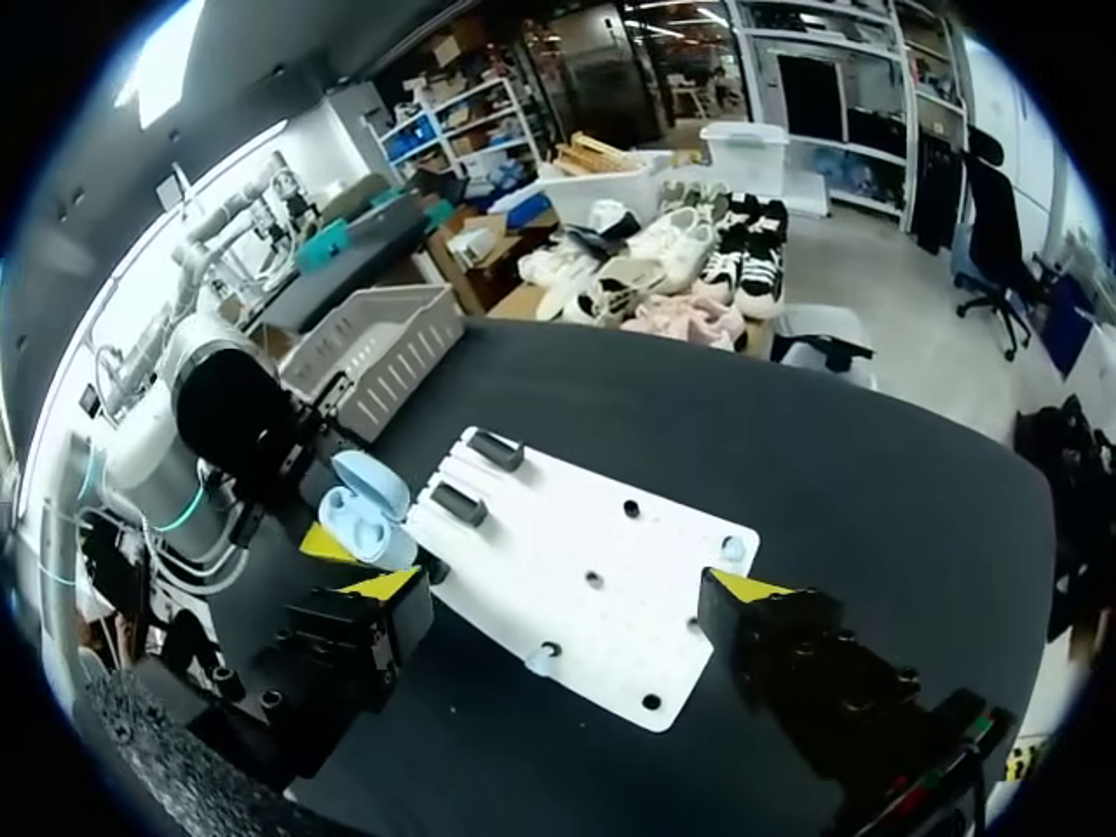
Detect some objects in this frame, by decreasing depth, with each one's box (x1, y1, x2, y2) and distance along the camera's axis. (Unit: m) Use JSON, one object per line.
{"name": "cardboard box", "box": [452, 131, 490, 155], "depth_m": 2.750}
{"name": "white plastic bin", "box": [539, 160, 659, 225], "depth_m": 1.000}
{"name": "white shoe", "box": [628, 208, 699, 260], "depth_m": 0.804}
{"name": "white shoe", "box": [656, 223, 717, 295], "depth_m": 0.779}
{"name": "white shoe", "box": [561, 256, 663, 328], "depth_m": 0.707}
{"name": "black sneaker", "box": [734, 230, 783, 319], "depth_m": 0.657}
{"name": "white plastic basket", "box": [281, 286, 464, 441], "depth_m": 0.603}
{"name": "white board", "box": [406, 429, 759, 732], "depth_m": 0.253}

